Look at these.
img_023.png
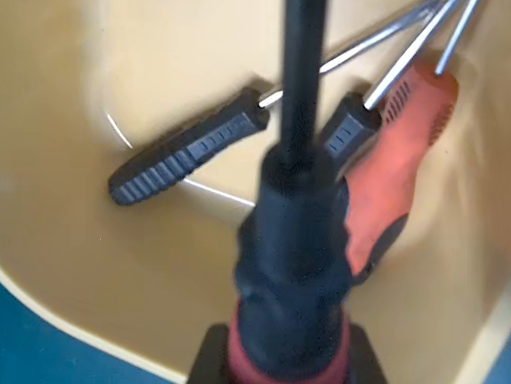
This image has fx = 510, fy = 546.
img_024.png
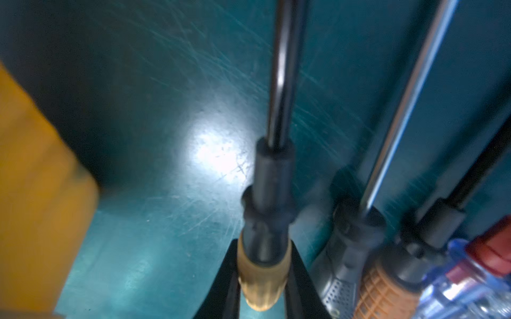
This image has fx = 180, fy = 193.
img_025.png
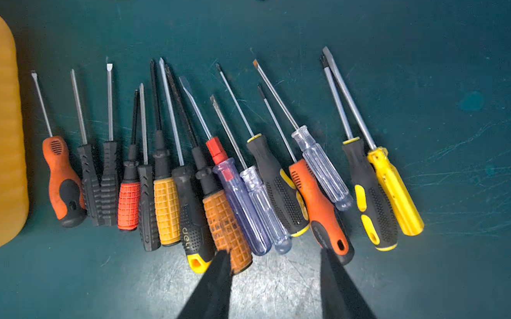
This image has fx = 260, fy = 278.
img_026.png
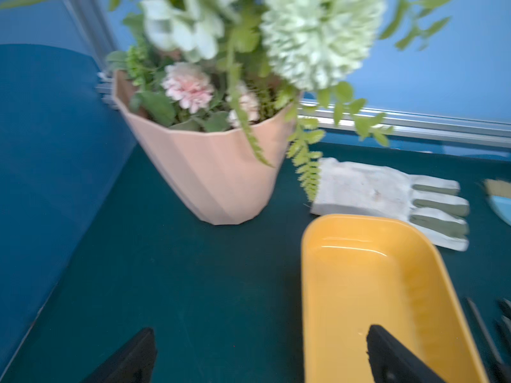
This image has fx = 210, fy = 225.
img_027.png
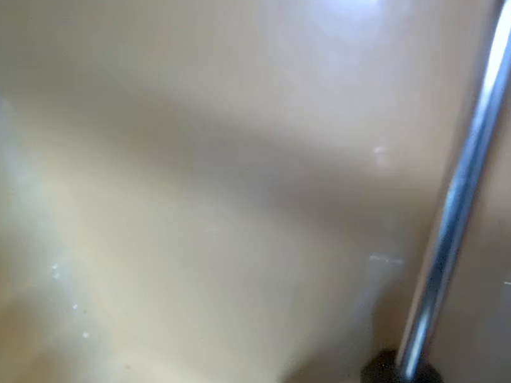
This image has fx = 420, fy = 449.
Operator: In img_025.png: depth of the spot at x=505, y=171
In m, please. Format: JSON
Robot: {"estimate_m": 0.206}
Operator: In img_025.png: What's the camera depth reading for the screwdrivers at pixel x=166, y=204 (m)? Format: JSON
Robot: {"estimate_m": 0.241}
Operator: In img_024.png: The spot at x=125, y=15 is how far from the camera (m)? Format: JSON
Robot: {"estimate_m": 0.072}
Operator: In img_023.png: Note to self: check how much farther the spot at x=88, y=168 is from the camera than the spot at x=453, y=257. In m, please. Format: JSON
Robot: {"estimate_m": 0.040}
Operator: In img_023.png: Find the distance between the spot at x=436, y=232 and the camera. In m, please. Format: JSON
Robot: {"estimate_m": 0.174}
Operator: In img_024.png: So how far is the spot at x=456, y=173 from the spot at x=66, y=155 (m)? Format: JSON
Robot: {"estimate_m": 0.187}
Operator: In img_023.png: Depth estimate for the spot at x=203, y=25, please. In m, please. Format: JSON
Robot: {"estimate_m": 0.177}
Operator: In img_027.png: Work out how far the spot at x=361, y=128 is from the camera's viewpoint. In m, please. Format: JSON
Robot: {"estimate_m": 0.065}
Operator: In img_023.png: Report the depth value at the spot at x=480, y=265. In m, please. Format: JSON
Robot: {"estimate_m": 0.136}
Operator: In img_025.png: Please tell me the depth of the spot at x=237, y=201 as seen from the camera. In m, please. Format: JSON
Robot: {"estimate_m": 0.230}
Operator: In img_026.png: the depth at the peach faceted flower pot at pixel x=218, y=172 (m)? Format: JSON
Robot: {"estimate_m": 0.215}
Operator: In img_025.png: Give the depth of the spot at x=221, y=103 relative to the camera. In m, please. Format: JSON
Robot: {"estimate_m": 0.243}
